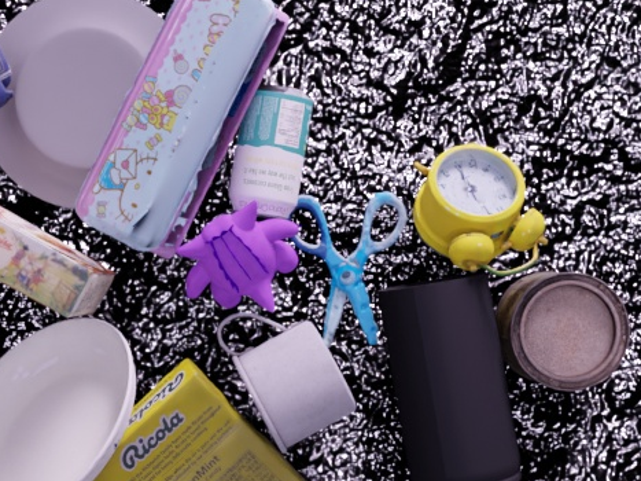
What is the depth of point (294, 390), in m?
0.946
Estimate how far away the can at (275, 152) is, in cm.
99.4
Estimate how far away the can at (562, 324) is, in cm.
97.9
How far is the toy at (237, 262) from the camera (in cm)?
97.1
